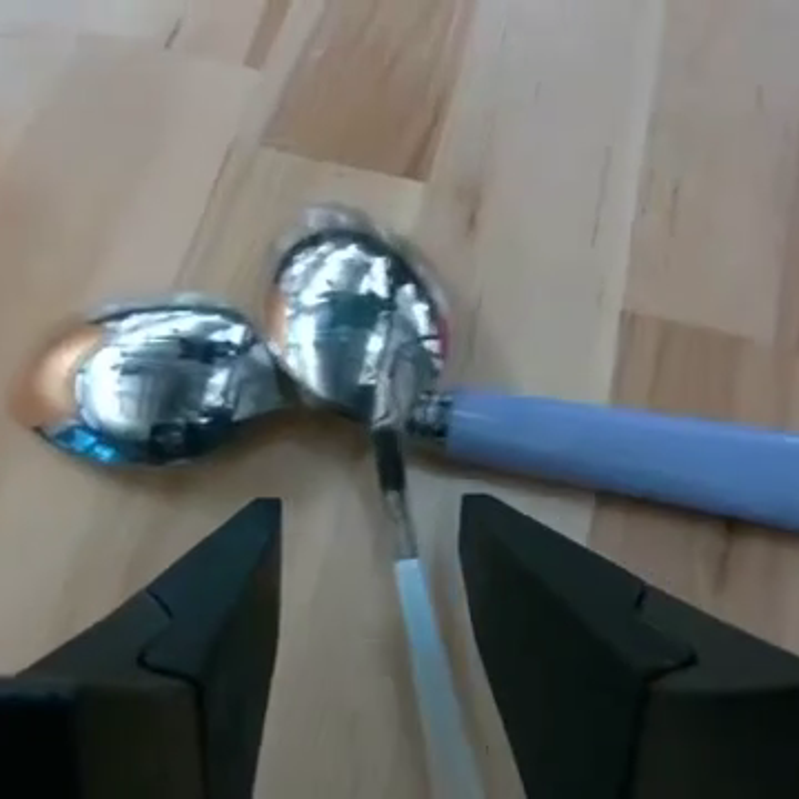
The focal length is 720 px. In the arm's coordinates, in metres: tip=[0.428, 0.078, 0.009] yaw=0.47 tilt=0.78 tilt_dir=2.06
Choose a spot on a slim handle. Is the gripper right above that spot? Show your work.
Slim handle: pixel (405, 582)
Where the gripper would land: (375, 557)
Gap right in the picture ≈ 0.004 m
Gap up in the picture ≈ -0.005 m
Picture right, in the arm's axes = (cos(yaw), sin(yaw)) = (cos(0.47), sin(0.47)) = (0.892, 0.453)
Picture up, in the arm's axes = (-sin(yaw), cos(yaw)) = (-0.453, 0.892)
Move = gap right × picture right + gap up × picture up = 0.004 × (0.892, 0.453) + (-0.005) × (-0.453, 0.892) = (0.006, -0.003) m
Target = tip + move = (0.428, 0.078) + (0.006, -0.003) = (0.434, 0.075) m
Distance to move = √(0.006² + (-0.003)²) = 0.007 m
Lined up (within 0.02 m)? 0.007 < 0.02, so yes
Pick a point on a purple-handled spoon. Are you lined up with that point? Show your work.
Purple-handled spoon: pixel (666, 444)
Where the gripper would land: (375, 557)
Gap right in the picture ≈ 0.050 m
Gap up in the picture ≈ 0.017 m
Picture right, in the arm's axes = (cos(yaw), sin(yaw)) = (cos(0.47), sin(0.47)) = (0.892, 0.453)
Picture up, in the arm's axes = (-sin(yaw), cos(yaw)) = (-0.453, 0.892)
Move = gap right × picture right + gap up × picture up = 0.050 × (0.892, 0.453) + 0.017 × (-0.453, 0.892) = (0.037, 0.038) m
Target = tip + move = (0.428, 0.078) + (0.037, 0.038) = (0.465, 0.116) m
Distance to move = √(0.037² + 0.038²) = 0.053 m
Lined up (within 0.02 m)? 0.053 ≥ 0.02, so no
